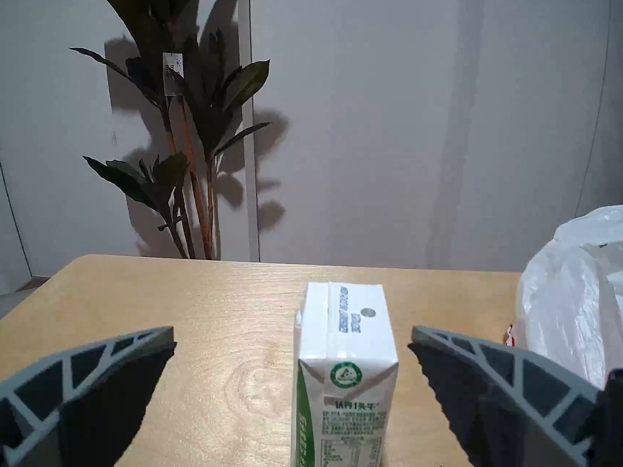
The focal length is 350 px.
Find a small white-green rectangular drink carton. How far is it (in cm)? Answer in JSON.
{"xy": [346, 363], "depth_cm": 11.9}
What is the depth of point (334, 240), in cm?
162.3
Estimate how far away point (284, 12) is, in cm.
126.0
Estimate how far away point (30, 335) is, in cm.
30.1
